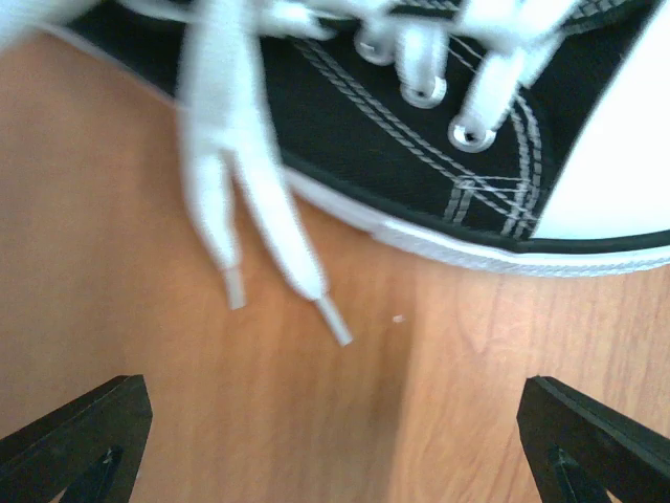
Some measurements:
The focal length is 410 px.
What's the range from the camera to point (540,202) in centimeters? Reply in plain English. Point (540,202) is at a depth of 9.9 centimeters.
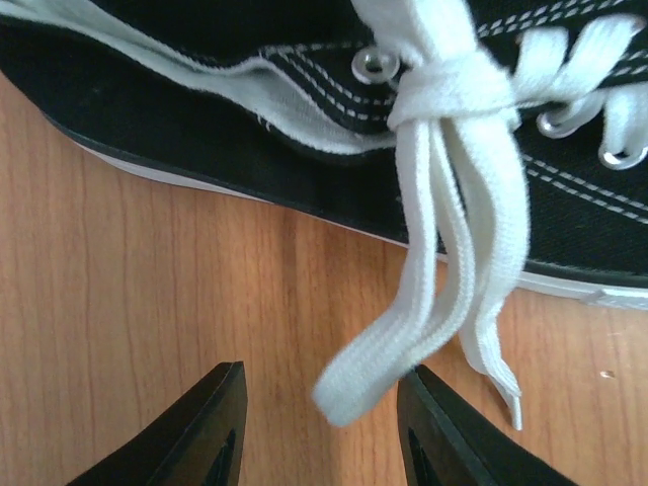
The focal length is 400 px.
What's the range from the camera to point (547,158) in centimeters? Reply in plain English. Point (547,158) is at a depth of 9.7 centimeters.
